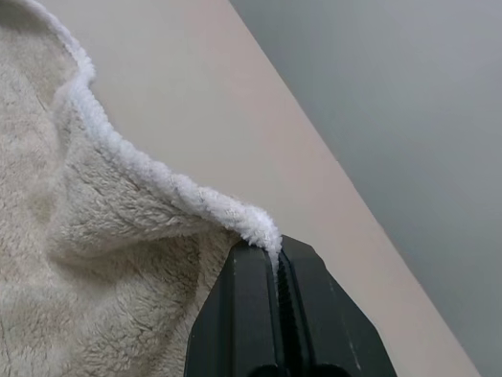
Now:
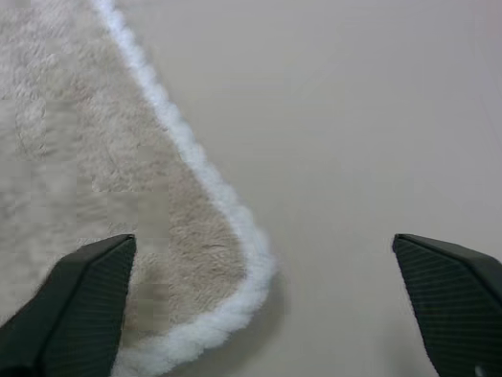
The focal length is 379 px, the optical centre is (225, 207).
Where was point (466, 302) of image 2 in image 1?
on the gripper
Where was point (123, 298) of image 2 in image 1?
on the gripper
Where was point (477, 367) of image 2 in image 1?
on the gripper
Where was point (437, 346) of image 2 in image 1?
on the gripper
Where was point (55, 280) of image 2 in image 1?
on the gripper
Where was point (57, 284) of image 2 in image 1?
on the gripper
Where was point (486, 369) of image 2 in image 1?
on the gripper
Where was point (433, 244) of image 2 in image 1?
on the gripper
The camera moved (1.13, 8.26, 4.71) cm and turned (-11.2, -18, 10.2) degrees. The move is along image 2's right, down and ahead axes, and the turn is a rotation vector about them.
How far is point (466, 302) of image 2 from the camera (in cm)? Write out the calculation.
Same point in image 1: it moves with the camera, so can't triangulate
Depth by eye ~ 7.1 cm
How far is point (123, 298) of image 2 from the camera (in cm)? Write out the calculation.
Same point in image 1: it moves with the camera, so can't triangulate
Depth by eye ~ 9.0 cm
